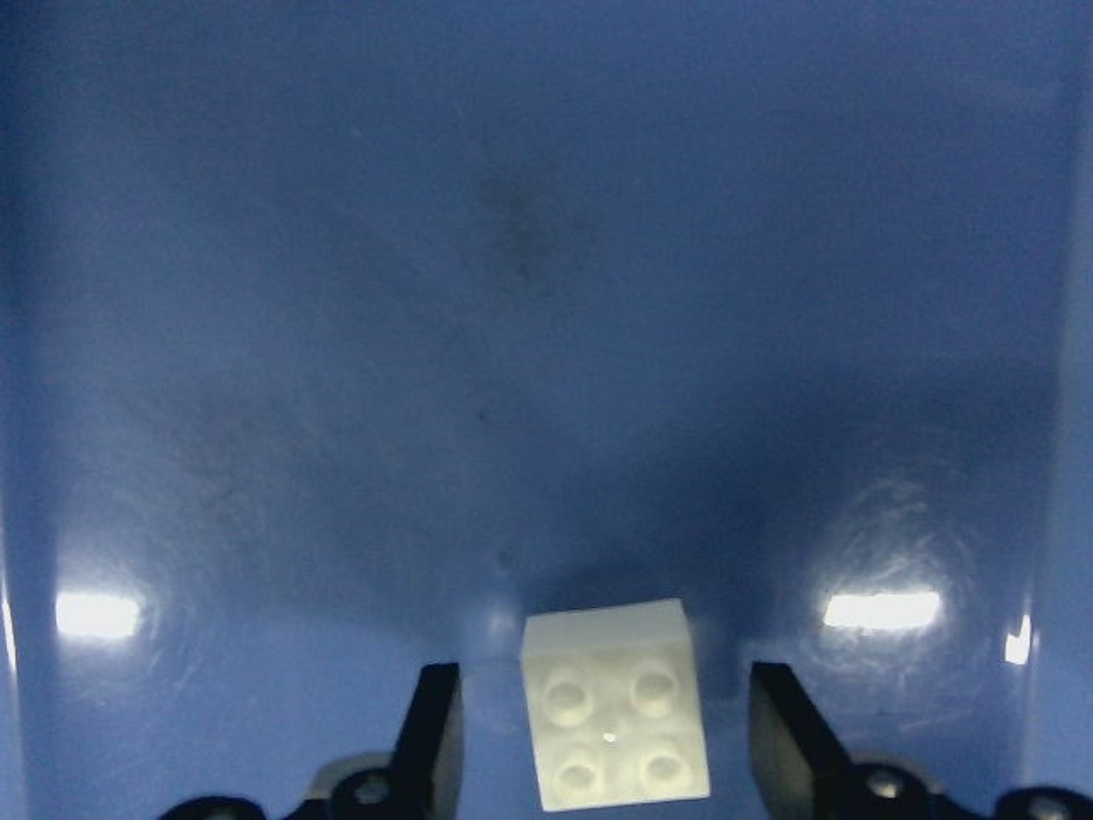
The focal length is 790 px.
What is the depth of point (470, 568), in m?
0.166
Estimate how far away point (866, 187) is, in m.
0.152
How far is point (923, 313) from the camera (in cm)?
15.4
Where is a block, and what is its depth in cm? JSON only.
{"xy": [608, 673], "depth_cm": 14.7}
